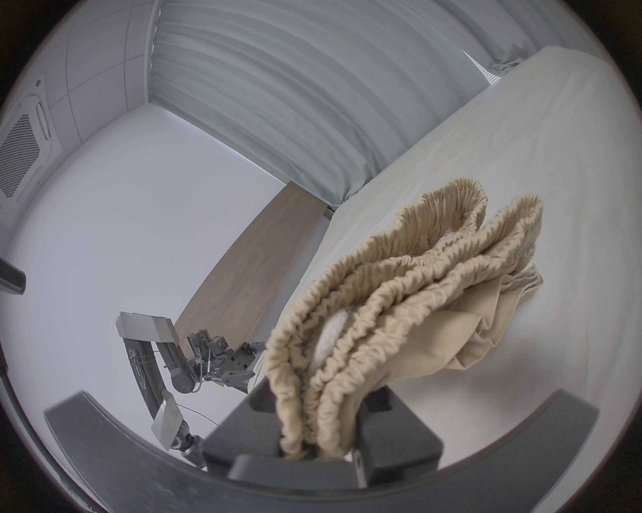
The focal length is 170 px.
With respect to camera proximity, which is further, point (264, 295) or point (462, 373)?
point (264, 295)

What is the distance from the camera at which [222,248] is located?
3.340 feet

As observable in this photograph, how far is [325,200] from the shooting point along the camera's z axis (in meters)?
1.439

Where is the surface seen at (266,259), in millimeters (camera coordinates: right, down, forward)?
(-346, 12, 1082)

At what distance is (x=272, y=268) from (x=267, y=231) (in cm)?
26.5

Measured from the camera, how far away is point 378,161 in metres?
1.056

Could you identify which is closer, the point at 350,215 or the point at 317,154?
the point at 350,215

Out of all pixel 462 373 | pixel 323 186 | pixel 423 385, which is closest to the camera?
pixel 462 373

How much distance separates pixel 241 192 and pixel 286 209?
0.377 meters

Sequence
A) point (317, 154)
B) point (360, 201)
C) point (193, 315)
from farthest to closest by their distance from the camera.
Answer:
point (317, 154), point (360, 201), point (193, 315)

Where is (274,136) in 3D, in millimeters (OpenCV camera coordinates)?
(-351, -919, 1135)

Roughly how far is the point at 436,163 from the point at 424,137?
44.3 centimetres

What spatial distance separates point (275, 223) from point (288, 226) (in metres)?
0.093

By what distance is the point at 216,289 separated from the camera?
885 mm

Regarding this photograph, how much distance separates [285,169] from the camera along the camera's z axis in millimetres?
1340

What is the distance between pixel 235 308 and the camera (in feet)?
2.922

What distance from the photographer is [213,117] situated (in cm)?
106.9

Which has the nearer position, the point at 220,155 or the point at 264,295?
the point at 264,295

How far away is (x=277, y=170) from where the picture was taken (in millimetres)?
1344

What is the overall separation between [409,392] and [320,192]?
4.692ft

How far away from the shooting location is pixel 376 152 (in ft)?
3.316

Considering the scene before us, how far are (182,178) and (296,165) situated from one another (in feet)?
2.950

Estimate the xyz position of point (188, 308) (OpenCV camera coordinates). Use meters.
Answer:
(-0.716, 0.276, 0.780)
